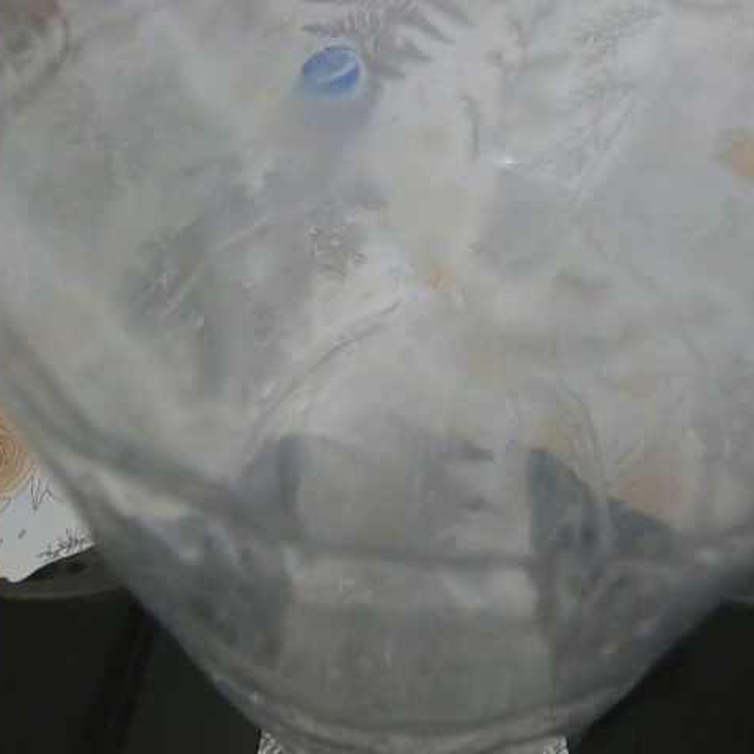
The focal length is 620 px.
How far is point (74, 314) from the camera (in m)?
0.25
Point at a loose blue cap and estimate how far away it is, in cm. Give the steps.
Pixel: (332, 71)
Opposite edges: (300, 71), (362, 71)
Size in the image = 362 − 300 = 62 px
Actual size ≈ 2.7 cm
Distance = focal length × actual size ÷ size in the image = 620 × 2.7 ÷ 62 = 27.0 cm
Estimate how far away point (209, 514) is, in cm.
22.7
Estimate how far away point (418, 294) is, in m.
0.24
